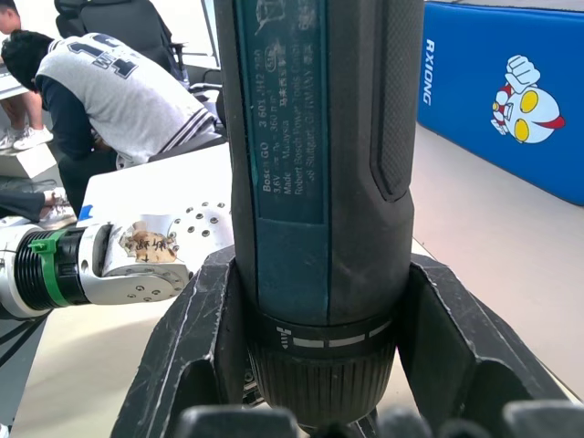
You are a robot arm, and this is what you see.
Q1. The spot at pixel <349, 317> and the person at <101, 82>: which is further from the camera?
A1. The person at <101, 82>

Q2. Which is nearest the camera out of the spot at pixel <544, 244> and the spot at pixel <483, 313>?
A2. The spot at pixel <483, 313>

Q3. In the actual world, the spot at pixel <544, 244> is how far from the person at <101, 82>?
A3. 1.331 m

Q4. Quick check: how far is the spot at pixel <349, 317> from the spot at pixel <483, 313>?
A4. 0.024 m

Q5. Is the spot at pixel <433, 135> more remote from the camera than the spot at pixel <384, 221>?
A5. Yep

